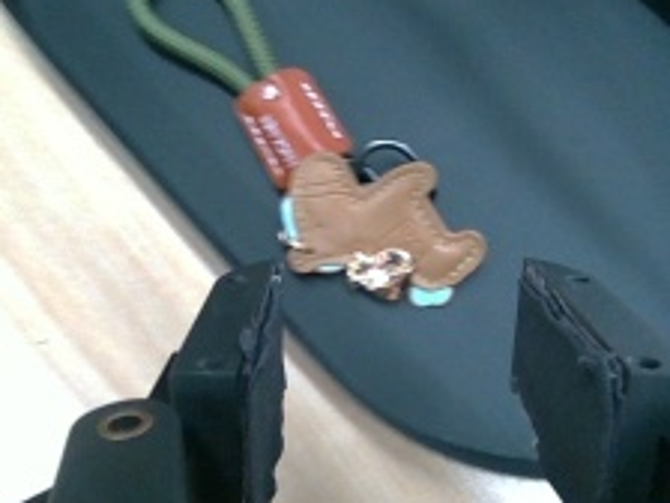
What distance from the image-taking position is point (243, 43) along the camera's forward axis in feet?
0.704

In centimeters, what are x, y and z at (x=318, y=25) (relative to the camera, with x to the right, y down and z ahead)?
(-0.5, -7.3, 21.3)

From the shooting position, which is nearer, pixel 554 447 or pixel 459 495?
pixel 554 447

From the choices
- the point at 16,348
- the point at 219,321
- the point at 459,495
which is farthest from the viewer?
the point at 16,348

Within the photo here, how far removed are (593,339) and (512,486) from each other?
0.372ft

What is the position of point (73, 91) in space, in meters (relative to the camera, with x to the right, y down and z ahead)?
(-0.087, -0.053, 0.219)

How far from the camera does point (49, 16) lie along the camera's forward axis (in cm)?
22.4

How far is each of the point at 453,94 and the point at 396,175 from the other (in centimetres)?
3.7

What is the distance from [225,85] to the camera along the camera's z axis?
0.695 ft

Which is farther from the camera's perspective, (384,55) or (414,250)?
(384,55)

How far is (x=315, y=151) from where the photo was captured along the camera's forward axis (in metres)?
0.193

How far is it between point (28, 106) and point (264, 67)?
0.081m

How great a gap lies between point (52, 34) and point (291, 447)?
158 millimetres

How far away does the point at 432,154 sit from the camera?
0.655 feet

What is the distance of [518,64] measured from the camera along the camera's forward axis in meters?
0.203

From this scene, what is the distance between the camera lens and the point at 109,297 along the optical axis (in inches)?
7.93

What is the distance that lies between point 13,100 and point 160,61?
5.2 cm

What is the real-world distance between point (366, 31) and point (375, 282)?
8.3 cm

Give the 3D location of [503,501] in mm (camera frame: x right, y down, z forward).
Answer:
(47, 69, 177)

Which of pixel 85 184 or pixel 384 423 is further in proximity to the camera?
pixel 85 184

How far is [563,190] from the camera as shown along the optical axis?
0.193 meters

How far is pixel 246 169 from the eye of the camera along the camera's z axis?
0.205 m

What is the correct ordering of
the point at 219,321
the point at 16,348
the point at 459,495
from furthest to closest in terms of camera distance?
the point at 16,348
the point at 459,495
the point at 219,321
